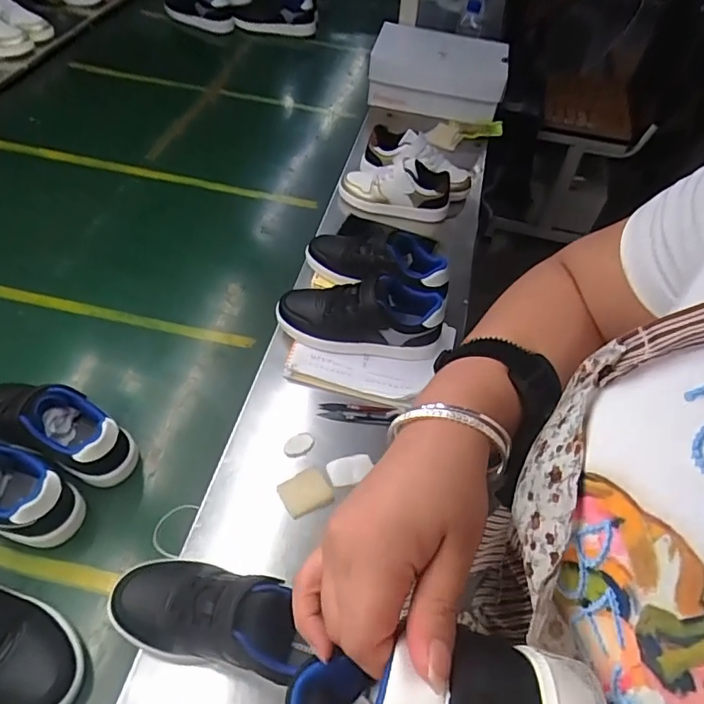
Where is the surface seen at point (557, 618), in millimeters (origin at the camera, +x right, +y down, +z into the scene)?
(83, 107, 215)

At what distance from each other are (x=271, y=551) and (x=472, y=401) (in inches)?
14.79

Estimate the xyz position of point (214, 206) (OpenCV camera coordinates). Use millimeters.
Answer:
(-288, -306, 1123)

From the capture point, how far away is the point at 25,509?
53.6 centimetres

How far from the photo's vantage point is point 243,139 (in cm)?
132.0

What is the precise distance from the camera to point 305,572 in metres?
0.262

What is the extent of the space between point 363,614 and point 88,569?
48.4 centimetres

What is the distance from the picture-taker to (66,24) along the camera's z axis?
4.501ft

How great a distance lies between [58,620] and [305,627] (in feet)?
1.343

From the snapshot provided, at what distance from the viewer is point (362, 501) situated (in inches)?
9.14

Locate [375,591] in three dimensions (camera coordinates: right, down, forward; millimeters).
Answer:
(9, 93, 207)

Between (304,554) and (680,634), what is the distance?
18.39 inches

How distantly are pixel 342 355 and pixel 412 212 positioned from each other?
340 millimetres

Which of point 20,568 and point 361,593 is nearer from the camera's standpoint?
point 361,593

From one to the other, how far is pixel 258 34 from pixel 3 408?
1.200 m

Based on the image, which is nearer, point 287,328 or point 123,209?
point 287,328

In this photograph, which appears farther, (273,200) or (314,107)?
(314,107)

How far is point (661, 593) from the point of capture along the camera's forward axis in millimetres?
164

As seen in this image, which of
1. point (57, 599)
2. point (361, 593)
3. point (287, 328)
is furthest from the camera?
point (287, 328)

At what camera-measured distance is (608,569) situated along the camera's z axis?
18.0 cm

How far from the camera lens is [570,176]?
70.02 inches

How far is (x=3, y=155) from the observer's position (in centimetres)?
102.8

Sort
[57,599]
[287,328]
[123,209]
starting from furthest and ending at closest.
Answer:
[123,209]
[287,328]
[57,599]
